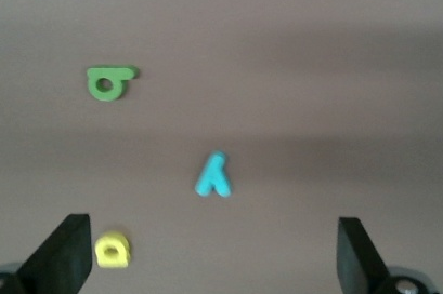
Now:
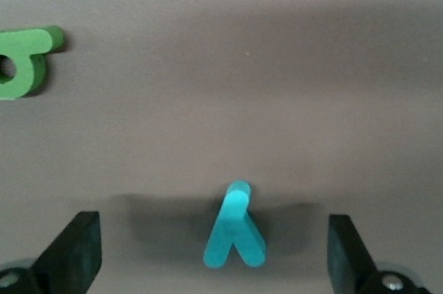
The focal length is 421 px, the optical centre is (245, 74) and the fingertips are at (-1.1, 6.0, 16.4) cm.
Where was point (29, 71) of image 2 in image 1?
[119, 88]
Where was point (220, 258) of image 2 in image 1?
[205, 191]
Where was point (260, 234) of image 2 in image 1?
[228, 179]
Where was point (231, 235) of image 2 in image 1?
[212, 179]
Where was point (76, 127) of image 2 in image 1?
[138, 116]
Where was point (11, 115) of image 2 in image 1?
[107, 108]
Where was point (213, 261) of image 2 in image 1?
[202, 191]
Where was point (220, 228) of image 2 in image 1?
[207, 174]
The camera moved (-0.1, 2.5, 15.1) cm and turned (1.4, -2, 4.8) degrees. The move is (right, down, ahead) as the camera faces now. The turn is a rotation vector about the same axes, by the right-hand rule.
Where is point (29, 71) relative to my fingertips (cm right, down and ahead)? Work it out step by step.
Match in image 1: (119, 88)
Lens distortion: small
Corrected for the turn = (119, 88) rotated by (-1.4, 2, -4.8) degrees = (137, 108)
Shift in x = 137 - 29 = 108 px
Pixels from centre = 137 - 245 = -108 px
Depth = (focal length * move right - pixels from centre * move ahead) / shift = (421 * (-0.1) - (-108) * 15.1) / 108 = (-42.1 - (-1630.8)) / 108 = 1588.7 / 108 = 14.7 cm
Right of the camera = (x - centre x) * depth / focal length = (29 - 245) * 14.7 / 421 = -7.5 cm
Down from the camera = (y - centre y) * depth / focal length = (71 - 74) * 14.7 / 421 = -0.1 cm
From the fingertips = (right, down, depth) - fingertips = (-7.5, -0.1, 14.7) - (-1.1, 6.0, 16.4) = (-6.4, -6.1, -1.7) cm
Between the fingers? no
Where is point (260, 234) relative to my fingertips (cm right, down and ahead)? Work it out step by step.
Match in image 1: (228, 179)
Lens distortion: small
Corrected for the turn = (228, 179) rotated by (-1.4, 2, -4.8) degrees = (252, 190)
Shift in y = 190 - 234 = -44 px
Pixels from centre = 190 - 74 = 116 px
Depth = (focal length * move down - pixels from centre * move ahead) / shift = (421 * 2.5 - 116 * 15.1) / (-44) = (1052.5 - 1751.6) / (-44) = -699.1 / (-44) = 15.9 cm
Right of the camera = (x - centre x) * depth / focal length = (260 - 245) * 15.9 / 421 = 0.6 cm
Down from the camera = (y - centre y) * depth / focal length = (234 - 74) * 15.9 / 421 = 6.0 cm
From the fingertips = (right, down, depth) - fingertips = (0.6, 6.0, 15.9) - (-1.1, 6.0, 16.4) = (1.7, 0.0, -0.5) cm
Between the fingers? yes
